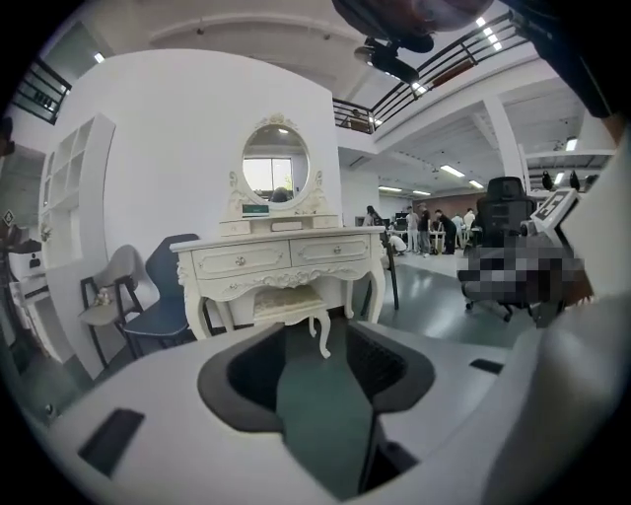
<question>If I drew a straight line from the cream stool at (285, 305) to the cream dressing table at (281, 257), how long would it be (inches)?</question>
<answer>Approximately 8.7 inches.</answer>
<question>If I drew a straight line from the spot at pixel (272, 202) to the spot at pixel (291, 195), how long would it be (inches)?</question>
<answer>Approximately 5.6 inches.</answer>
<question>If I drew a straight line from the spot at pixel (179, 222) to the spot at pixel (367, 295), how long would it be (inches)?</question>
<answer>Approximately 52.7 inches.</answer>
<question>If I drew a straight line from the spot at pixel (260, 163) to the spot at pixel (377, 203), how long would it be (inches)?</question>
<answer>Approximately 133.4 inches.</answer>
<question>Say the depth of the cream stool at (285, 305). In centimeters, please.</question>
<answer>I'd estimate 61.9 centimeters.</answer>
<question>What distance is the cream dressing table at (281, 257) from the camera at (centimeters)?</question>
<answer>That's 54.7 centimeters.</answer>
